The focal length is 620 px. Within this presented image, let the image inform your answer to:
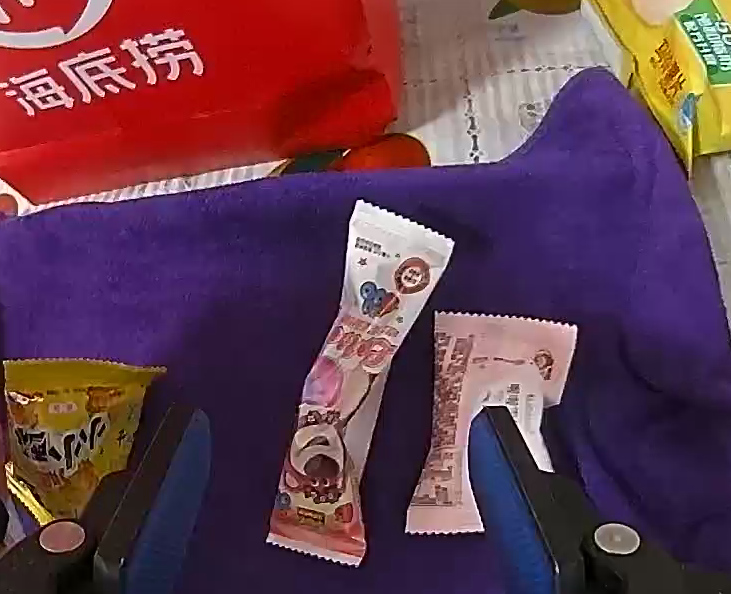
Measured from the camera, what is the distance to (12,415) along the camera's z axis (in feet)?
0.608

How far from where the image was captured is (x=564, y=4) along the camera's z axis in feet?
0.997

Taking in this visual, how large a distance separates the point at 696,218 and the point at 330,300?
14.3cm

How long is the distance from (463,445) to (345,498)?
1.66 inches

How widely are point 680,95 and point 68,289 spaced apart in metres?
0.284

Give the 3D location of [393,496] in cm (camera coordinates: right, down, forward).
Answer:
(1.0, 7.0, 20.8)

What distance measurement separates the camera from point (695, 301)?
184mm

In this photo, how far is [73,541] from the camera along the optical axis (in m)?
0.075

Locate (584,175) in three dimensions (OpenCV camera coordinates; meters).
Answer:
(0.082, -0.044, 0.216)

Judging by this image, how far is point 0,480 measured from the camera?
149 mm

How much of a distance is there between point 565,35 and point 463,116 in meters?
0.080

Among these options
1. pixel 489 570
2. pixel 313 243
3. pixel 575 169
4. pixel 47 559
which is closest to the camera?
pixel 47 559

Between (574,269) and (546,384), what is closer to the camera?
(546,384)

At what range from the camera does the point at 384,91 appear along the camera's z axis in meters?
0.252

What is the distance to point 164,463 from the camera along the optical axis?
9.7cm

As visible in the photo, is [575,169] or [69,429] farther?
[575,169]

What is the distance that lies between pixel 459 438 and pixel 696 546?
0.088 metres

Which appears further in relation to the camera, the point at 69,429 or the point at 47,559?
the point at 69,429

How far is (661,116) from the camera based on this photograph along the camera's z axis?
0.229 metres

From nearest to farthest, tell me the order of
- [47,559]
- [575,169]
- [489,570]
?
[47,559] → [489,570] → [575,169]

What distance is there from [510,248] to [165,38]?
0.499 ft

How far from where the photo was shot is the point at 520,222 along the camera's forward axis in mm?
226

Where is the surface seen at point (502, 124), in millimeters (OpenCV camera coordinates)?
(66, -81, 279)
